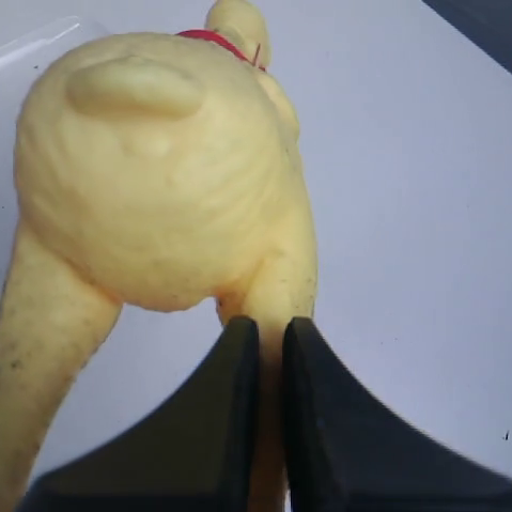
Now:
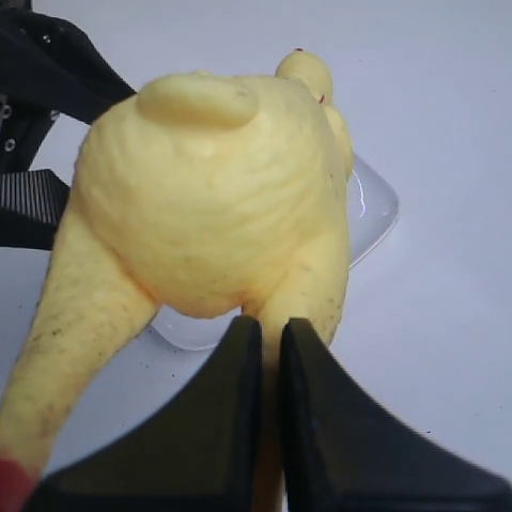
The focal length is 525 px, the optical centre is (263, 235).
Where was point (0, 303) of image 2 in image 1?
out of view
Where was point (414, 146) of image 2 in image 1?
hidden
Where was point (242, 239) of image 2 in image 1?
moved
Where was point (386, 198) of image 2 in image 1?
hidden
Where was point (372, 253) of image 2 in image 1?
hidden
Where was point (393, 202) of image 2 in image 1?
hidden
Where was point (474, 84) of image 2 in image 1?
[308, 44]
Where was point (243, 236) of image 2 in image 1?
moved
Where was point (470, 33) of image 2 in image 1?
out of view
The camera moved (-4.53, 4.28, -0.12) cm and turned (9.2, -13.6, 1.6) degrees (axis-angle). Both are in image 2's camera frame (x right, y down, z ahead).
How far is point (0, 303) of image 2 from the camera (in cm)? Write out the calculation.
Same point in image 1: out of view, so can't triangulate
Depth by eye: about 45.0 cm
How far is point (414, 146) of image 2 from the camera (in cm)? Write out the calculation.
Same point in image 1: hidden, so can't triangulate
Depth by eye: about 51.5 cm
